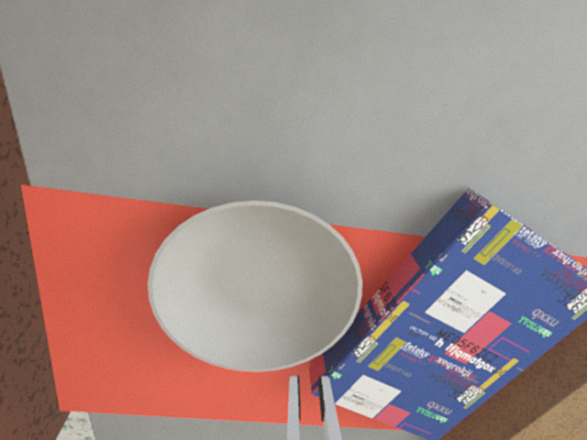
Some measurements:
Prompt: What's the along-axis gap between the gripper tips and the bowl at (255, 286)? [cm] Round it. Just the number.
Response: 14

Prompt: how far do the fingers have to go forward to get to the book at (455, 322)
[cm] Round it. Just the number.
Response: 12

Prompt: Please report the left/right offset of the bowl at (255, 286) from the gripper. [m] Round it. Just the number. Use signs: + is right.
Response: -0.03

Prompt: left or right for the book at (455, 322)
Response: right

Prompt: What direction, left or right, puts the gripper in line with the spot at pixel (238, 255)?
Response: left

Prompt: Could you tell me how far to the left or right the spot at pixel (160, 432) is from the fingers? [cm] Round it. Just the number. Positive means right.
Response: -14

